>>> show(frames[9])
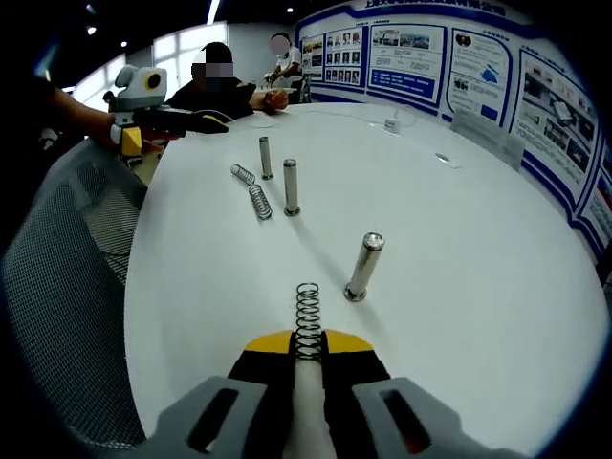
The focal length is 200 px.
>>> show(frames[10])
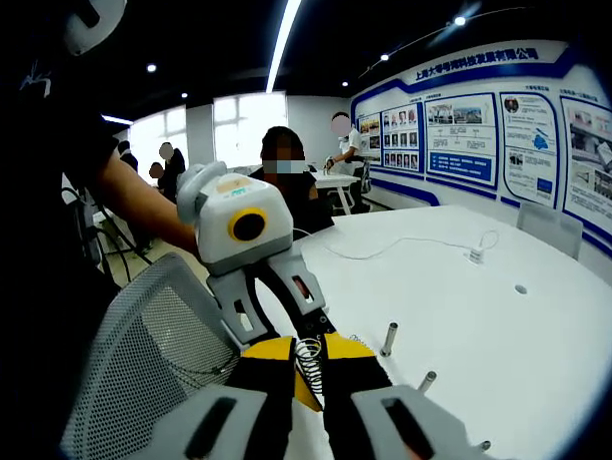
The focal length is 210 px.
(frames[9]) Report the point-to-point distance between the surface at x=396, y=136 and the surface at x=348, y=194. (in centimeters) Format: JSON {"answer_cm": 35.6}
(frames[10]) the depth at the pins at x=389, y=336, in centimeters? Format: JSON {"answer_cm": 23.0}
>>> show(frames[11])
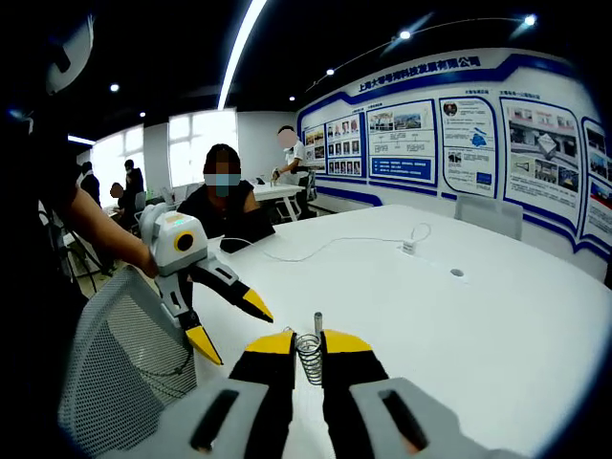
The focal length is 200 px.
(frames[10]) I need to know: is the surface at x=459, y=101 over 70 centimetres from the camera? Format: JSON {"answer": true}
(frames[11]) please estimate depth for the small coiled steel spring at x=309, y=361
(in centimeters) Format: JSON {"answer_cm": 11.1}
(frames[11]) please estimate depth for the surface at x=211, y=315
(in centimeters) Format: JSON {"answer_cm": 34.4}
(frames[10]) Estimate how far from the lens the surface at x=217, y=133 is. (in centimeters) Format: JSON {"answer_cm": 404.1}
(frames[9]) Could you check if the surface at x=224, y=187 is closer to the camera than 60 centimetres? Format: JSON {"answer": true}
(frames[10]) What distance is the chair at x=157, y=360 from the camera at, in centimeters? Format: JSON {"answer_cm": 16.4}
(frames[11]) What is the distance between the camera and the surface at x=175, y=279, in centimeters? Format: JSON {"answer_cm": 20.5}
